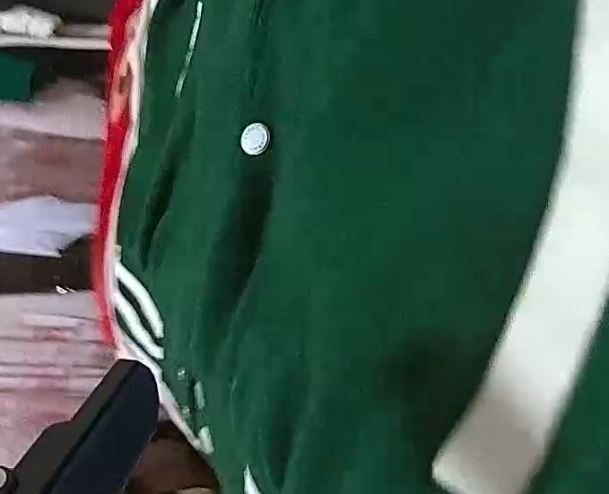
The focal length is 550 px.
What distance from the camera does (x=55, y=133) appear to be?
1.777m

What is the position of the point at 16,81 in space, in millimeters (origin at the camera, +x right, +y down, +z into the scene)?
(-952, -514, 1586)

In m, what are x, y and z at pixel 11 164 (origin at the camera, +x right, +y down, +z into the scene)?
(-1.063, -0.276, 1.796)

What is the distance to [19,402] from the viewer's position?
1786 millimetres

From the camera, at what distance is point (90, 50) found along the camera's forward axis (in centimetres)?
159.4

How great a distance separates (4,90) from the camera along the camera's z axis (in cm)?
157.3

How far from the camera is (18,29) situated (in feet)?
4.789

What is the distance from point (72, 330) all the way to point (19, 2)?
1.103 meters

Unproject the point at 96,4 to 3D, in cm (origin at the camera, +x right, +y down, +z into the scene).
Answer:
(-65.7, -72.0, 150.8)

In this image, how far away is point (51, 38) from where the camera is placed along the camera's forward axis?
1.487 m

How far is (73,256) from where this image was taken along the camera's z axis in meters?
1.908

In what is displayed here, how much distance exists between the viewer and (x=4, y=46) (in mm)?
1538

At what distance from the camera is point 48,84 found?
1.725 meters
